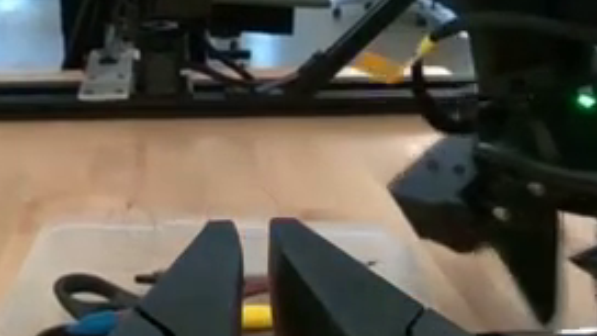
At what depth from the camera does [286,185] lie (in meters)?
0.58

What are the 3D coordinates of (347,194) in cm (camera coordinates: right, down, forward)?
(3.5, 2.0, 56.7)

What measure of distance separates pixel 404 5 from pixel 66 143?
0.34 metres

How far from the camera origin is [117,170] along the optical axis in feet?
1.90

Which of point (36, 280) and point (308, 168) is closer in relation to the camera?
point (36, 280)

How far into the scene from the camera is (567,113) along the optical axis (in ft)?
1.05

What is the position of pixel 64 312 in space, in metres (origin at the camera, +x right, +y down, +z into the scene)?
(-0.131, 0.081, 0.388)

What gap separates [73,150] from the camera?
608 millimetres

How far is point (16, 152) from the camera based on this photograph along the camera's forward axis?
0.60 meters

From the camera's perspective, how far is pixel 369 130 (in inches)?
27.45

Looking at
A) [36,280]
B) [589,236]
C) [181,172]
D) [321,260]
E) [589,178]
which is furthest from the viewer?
[181,172]

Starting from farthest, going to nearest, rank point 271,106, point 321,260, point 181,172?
point 271,106 > point 181,172 > point 321,260

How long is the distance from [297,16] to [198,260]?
923 mm

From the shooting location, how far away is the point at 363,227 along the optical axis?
1.706ft

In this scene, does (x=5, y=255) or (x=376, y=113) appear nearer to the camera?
(x=5, y=255)

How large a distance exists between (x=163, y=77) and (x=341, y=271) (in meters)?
0.64

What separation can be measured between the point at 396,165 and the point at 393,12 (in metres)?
0.16

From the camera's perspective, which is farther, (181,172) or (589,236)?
(181,172)

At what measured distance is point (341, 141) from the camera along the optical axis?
26.33 inches

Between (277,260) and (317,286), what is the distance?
1.4 cm

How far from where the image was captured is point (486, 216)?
377mm

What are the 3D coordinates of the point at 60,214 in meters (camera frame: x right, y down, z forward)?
(-0.175, 0.034, 0.506)

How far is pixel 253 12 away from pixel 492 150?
666mm
